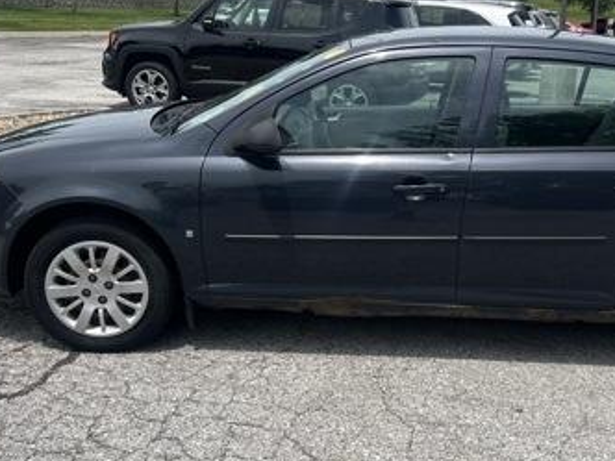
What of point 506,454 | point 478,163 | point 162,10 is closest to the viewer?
point 506,454

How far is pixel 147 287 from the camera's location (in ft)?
15.1

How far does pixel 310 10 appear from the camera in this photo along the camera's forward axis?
11598 millimetres

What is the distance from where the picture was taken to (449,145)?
14.4 ft

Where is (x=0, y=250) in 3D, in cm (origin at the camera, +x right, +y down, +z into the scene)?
(-146, 10, 467)

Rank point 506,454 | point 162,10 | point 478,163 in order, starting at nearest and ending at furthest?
point 506,454 < point 478,163 < point 162,10

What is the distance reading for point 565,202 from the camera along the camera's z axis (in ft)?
14.0

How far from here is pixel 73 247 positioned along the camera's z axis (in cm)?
461

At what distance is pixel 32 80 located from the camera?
53.3 feet

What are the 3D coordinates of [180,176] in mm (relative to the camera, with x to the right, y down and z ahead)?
(-595, -254, 4502)

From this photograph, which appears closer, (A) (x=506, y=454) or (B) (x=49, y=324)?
(A) (x=506, y=454)

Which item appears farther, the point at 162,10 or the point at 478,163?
the point at 162,10

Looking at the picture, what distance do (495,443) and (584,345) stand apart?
1301mm

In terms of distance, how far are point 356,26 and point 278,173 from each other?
7423mm

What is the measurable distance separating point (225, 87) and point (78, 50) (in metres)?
13.1

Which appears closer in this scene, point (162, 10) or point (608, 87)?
point (608, 87)

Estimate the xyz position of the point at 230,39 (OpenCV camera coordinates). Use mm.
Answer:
(-930, -2354, 11649)

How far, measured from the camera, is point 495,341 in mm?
4808

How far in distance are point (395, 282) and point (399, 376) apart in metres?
0.46

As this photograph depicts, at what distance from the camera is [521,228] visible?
432 centimetres

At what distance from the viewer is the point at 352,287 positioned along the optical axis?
178 inches

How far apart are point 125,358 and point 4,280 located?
2.32 feet

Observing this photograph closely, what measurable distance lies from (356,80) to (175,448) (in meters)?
1.92
